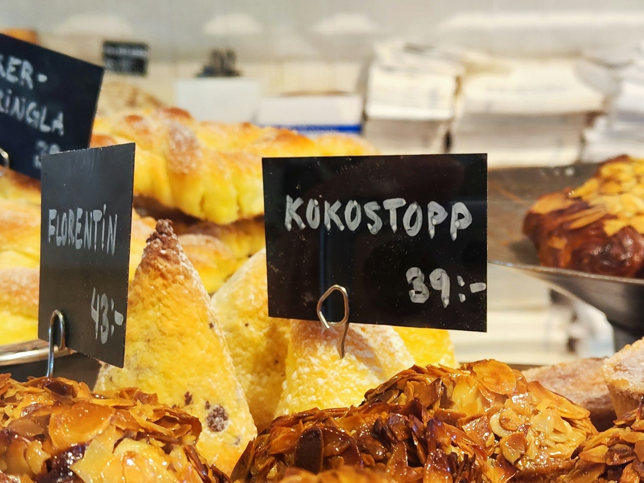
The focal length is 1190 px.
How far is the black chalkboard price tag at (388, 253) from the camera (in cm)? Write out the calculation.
Edge pixels: (265, 244), (487, 244)
Actual span ≈ 6.5 cm
Apparent span = 487 - 265 = 222 px
Depth = focal length × actual span / apparent span = 1190 × 6.5 / 222 = 34.8 cm
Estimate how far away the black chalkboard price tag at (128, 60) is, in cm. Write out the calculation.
Edge pixels: (102, 57), (149, 57)
Actual span ≈ 4.5 cm
Apparent span = 149 - 102 = 47 px
Depth = focal length × actual span / apparent span = 1190 × 4.5 / 47 = 113.9 cm
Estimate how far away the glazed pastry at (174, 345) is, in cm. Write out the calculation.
Edge pixels: (160, 220), (230, 472)
Actual span ≈ 8.0 cm
Apparent span = √((230 - 160)² + (472 - 220)²) = 262 px
Depth = focal length × actual span / apparent span = 1190 × 8.0 / 262 = 36.3 cm
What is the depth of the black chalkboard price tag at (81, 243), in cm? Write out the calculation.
Edge pixels: (92, 147), (89, 357)
Actual span ≈ 6.5 cm
Apparent span = √((92 - 89)² + (357 - 147)²) = 210 px
Depth = focal length × actual span / apparent span = 1190 × 6.5 / 210 = 36.8 cm
